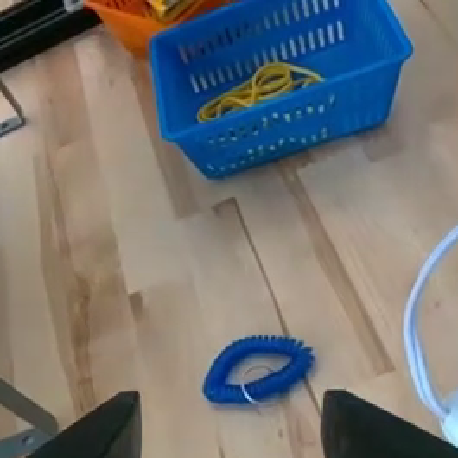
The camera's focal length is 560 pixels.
Prompt: how long is the thing, the blue coil
I need it in mm.
Response: In the real world, the longest dimension of the blue coil is about 54 millimeters.

Prompt: Teleop here, how wide is the blue coil so I can set the jaws? I need it in mm.
Response: The real-world width of the blue coil is close to 36 millimeters.

Prompt: At what distance from the camera does the blue coil appear? I need it in mm.
Response: Measured from the camera, the blue coil is 303 millimeters away.

